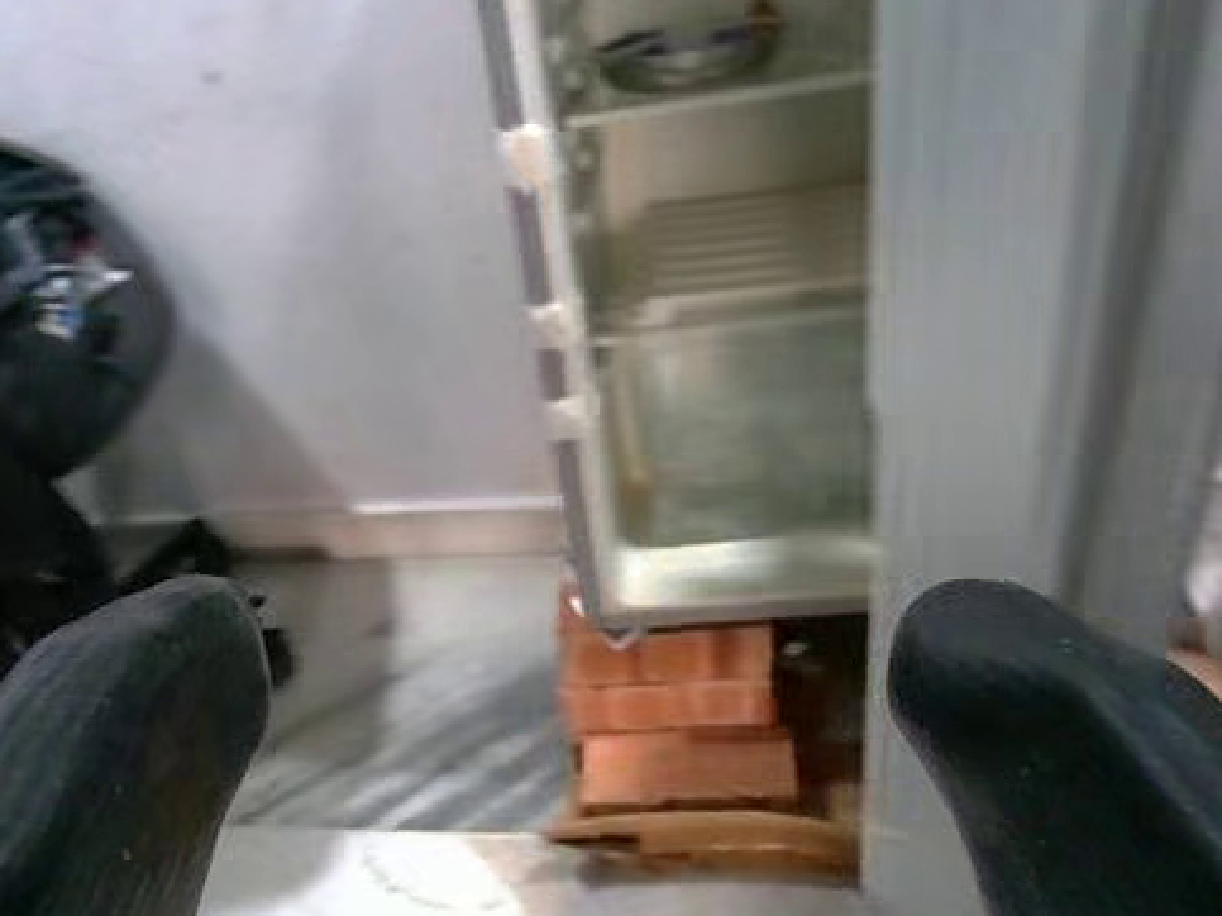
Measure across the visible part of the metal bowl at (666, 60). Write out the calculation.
True size ≈ 13.6 cm
Edge pixels: (597, 66), (771, 52)
Apparent size = sqrt((771 - 597)^2 + (66 - 52)^2) = 175 px
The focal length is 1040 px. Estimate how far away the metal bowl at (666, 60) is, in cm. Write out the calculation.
Distance = focal length * true size / apparent size = 1040 * 13.6 / 175 = 80.8 cm
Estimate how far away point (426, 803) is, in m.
1.098
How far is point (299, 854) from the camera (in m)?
1.073
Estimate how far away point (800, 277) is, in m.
0.869
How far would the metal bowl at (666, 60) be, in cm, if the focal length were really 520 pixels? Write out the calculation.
Distance = focal length * true size / apparent size = 520 * 13.6 / 175 = 40.4 cm
